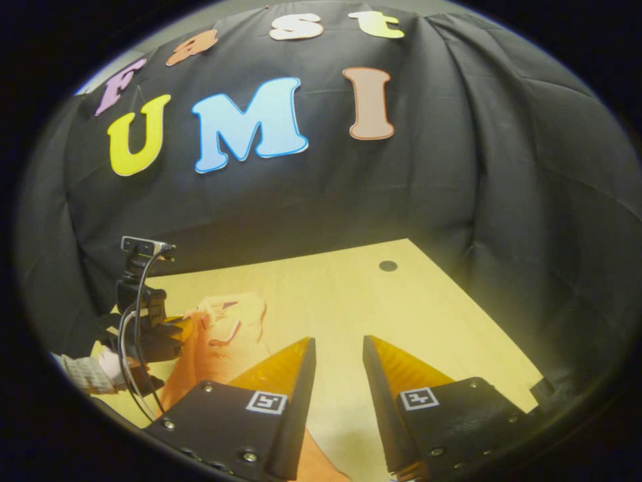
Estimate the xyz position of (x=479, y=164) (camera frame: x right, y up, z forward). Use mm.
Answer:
(473, 270, 479)

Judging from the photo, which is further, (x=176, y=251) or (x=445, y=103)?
(x=176, y=251)

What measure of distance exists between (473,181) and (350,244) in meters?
0.482

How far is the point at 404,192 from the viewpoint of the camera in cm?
66.2

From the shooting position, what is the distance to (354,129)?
56.3cm

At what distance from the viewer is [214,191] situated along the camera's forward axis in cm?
61.5

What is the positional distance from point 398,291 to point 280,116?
0.649 m

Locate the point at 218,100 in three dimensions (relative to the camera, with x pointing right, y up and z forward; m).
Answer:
(-0.339, 0.506, 0.485)

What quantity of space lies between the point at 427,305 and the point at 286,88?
779 millimetres

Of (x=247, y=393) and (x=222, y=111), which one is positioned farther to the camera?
(x=222, y=111)

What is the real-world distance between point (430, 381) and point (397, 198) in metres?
0.678

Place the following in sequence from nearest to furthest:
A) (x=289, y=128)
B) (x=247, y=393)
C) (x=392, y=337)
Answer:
(x=247, y=393) < (x=392, y=337) < (x=289, y=128)

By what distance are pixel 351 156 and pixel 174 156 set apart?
59.4 cm

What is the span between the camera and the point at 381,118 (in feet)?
1.783

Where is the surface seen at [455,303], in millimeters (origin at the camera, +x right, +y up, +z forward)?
(309, -164, 408)

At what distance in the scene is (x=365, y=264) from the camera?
63.7 cm

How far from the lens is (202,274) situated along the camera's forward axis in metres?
0.707

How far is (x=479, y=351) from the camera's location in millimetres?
271

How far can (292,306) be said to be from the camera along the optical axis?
0.510 meters

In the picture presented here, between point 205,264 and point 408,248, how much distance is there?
28.86 inches

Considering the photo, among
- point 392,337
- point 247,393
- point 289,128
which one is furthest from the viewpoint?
point 289,128

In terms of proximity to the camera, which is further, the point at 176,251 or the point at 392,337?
the point at 176,251

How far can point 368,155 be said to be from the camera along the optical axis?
604 millimetres
